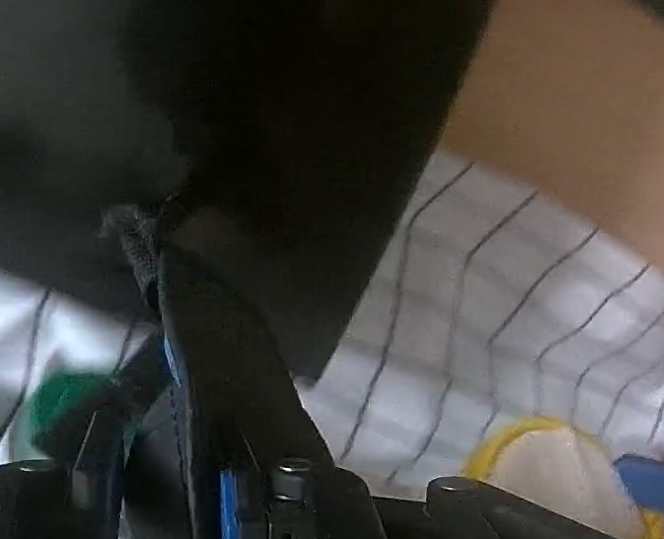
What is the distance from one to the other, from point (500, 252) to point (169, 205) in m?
0.236

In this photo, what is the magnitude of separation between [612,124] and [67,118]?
33.3 centimetres

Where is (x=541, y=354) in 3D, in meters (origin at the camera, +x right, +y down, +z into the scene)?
(0.144, 0.057, 0.485)

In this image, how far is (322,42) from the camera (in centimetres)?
26.0

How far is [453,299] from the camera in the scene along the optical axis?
44.9 cm

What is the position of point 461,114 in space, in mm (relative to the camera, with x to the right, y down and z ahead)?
(77, -88, 416)

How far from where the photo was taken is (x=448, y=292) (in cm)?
44.7

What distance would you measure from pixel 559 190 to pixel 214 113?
0.265 m

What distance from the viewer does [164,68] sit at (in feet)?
0.839

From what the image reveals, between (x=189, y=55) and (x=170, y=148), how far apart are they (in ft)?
0.119

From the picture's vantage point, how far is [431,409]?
424 millimetres

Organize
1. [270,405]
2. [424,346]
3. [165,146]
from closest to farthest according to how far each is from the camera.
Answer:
[270,405]
[165,146]
[424,346]

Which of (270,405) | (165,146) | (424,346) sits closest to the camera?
(270,405)

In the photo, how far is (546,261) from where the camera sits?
443 mm

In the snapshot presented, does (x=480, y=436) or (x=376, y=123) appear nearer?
(x=376, y=123)

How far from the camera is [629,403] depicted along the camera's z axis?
535mm

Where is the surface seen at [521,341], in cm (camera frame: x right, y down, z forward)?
(12.7, 4.7, 47.6)

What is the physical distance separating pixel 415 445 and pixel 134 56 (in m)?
0.275

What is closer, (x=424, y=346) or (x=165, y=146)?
(x=165, y=146)

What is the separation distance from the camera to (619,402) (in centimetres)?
53.2

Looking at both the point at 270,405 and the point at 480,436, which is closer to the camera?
the point at 270,405

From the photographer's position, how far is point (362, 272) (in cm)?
30.1

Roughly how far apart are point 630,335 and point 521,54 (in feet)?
0.672
